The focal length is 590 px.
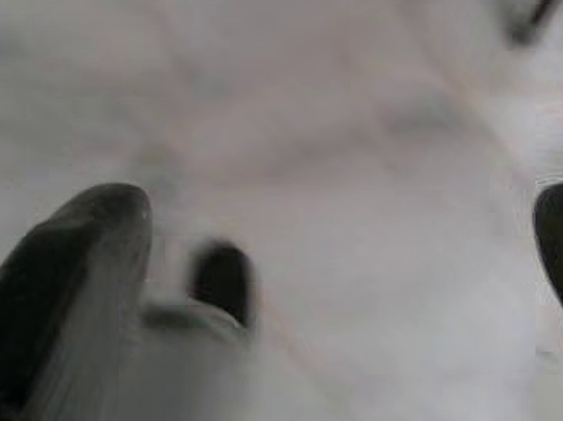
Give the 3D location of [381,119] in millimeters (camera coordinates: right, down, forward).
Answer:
(110, -103, 654)

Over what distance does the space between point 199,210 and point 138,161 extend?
9.3cm

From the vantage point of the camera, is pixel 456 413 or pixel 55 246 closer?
pixel 55 246

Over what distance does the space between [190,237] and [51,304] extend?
59.6 cm

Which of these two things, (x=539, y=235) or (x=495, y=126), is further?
(x=495, y=126)

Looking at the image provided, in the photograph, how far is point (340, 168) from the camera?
65.4 cm

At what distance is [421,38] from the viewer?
658 millimetres

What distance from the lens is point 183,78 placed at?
66.6 centimetres

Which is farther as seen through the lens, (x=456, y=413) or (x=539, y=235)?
(x=456, y=413)

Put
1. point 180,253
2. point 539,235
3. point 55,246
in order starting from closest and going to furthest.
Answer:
1. point 55,246
2. point 539,235
3. point 180,253

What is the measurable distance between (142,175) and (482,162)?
0.383 m

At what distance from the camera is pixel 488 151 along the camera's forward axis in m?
0.656

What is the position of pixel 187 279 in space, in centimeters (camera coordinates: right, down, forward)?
(-10.6, 7.6, 65.4)

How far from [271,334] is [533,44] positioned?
1.434 ft

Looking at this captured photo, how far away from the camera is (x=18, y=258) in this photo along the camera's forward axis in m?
0.069

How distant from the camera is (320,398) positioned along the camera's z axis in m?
0.661

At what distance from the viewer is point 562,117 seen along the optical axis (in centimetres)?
65.6

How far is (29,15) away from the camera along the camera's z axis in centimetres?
75.0

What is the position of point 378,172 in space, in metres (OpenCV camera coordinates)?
(0.106, -0.043, 0.655)

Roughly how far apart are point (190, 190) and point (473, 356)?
36.2cm

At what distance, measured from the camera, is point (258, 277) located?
0.655m

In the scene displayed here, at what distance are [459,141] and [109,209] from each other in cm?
61.7

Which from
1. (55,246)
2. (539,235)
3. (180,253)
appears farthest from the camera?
(180,253)
